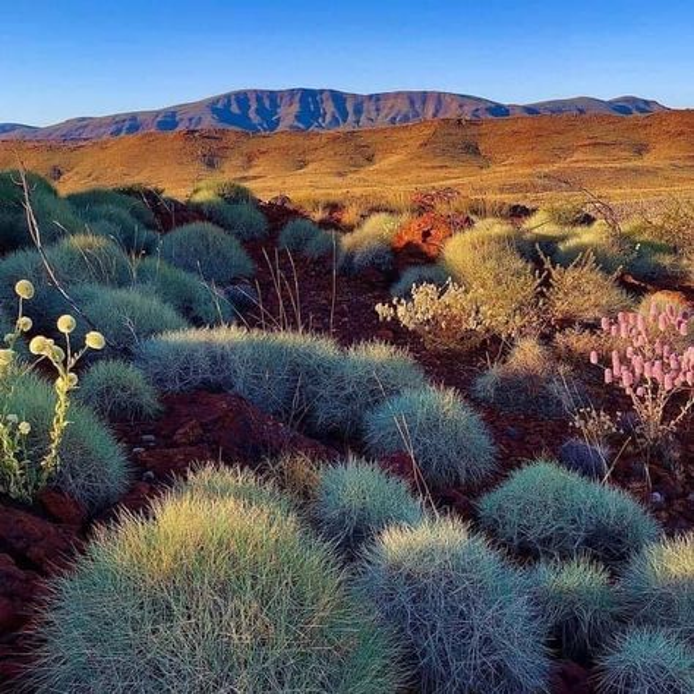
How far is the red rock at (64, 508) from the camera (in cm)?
324.1
